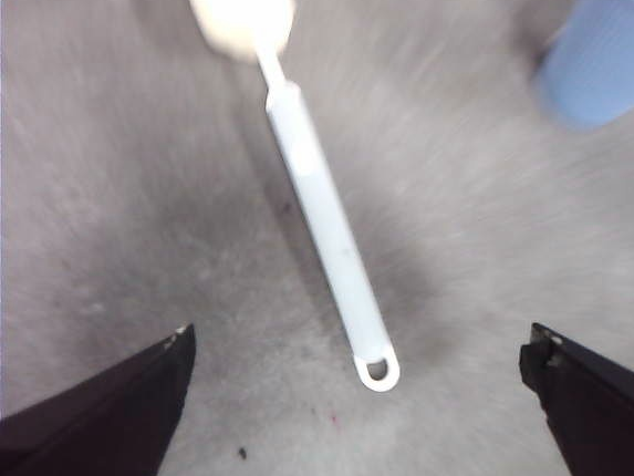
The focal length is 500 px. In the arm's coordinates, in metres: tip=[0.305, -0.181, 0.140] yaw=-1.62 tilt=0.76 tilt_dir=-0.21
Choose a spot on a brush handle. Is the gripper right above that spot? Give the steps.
Brush handle: pixel (326, 235)
Going straight down, the gripper lands at: (325, 404)
Offset right in the picture ≈ -0.002 m
Offset up in the picture ≈ 0.083 m
Picture right, in the arm's axes = (cos(yaw), sin(yaw)) = (cos(-1.62), sin(-1.62)) = (-0.049, -0.999)
Picture up, in the arm's axes = (-sin(yaw), cos(yaw)) = (0.999, -0.049)
Move = offset right × picture right + offset up × picture up = -0.002 × (-0.049, -0.999) + 0.083 × (0.999, -0.049) = (0.083, -0.002) m
Goal = tip + move = (0.305, -0.181) + (0.083, -0.002) = (0.388, -0.183) m
Length of the move = √(0.083² + (-0.002)²) = 0.083 m
Lined up (within 0.02 m)? 0.083 ≥ 0.02, so no
